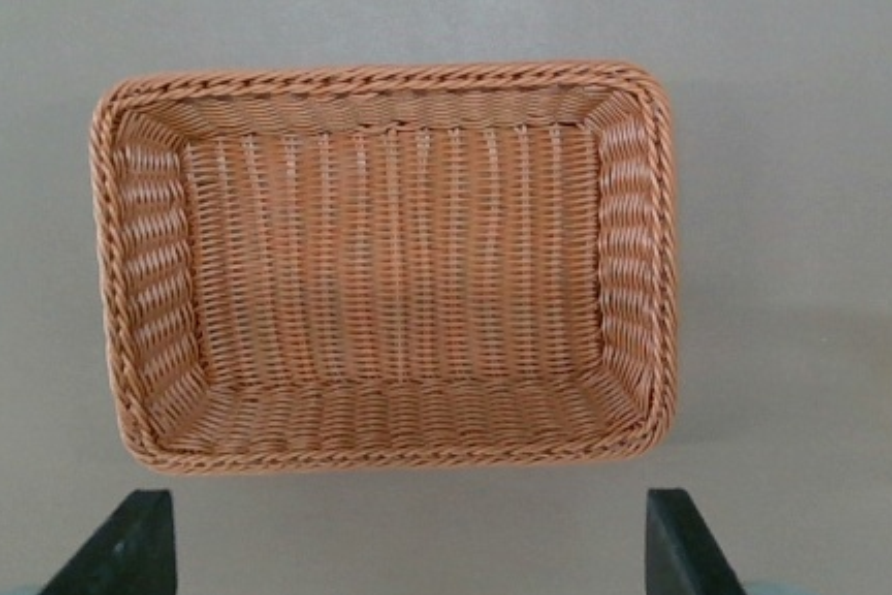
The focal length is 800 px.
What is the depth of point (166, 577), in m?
0.15
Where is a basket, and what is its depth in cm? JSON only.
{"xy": [370, 267], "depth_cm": 53.4}
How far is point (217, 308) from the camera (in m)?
0.54
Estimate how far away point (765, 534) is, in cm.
56.5
